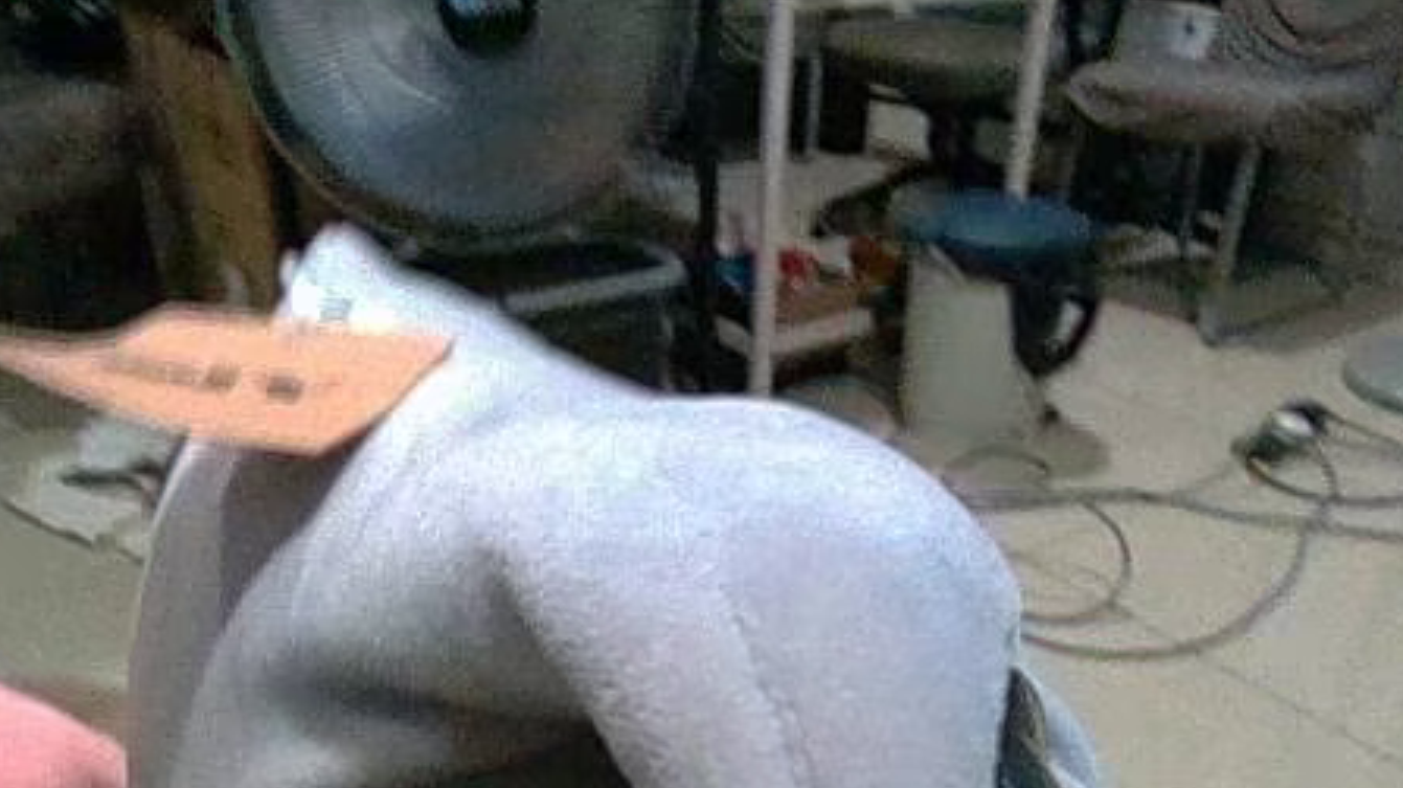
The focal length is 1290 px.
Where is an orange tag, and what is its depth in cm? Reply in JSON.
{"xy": [334, 384], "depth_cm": 12.9}
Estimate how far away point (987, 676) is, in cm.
6.9
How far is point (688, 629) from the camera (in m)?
0.066
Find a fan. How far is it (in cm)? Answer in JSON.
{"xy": [459, 14], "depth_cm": 117.4}
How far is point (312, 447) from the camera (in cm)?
11.7
